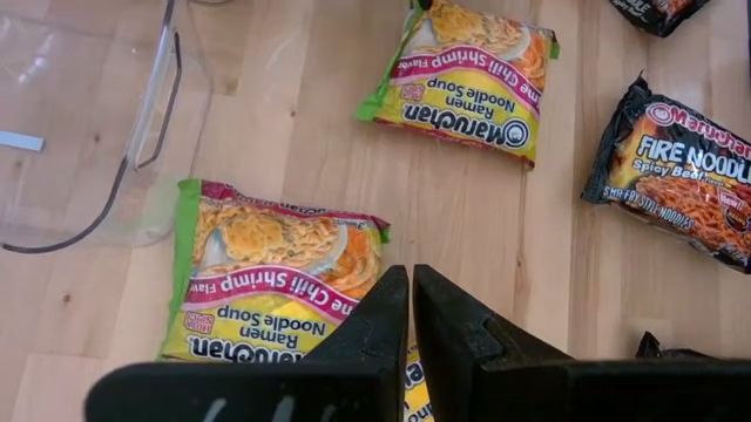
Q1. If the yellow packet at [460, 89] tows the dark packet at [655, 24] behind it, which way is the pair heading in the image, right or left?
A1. left

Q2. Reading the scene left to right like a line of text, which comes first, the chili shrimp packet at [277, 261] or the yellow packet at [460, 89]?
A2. the chili shrimp packet

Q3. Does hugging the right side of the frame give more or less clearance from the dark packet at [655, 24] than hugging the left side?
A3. less

